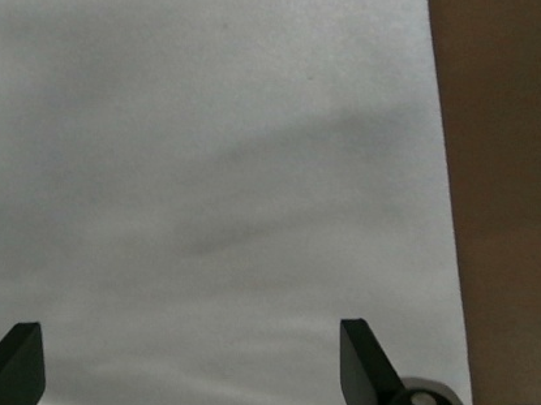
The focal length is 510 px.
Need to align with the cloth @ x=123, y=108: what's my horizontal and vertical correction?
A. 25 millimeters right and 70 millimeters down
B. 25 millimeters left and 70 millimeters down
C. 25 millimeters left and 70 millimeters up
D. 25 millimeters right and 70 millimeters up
C. 25 millimeters left and 70 millimeters up

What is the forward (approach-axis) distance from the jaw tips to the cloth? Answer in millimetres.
21 millimeters.

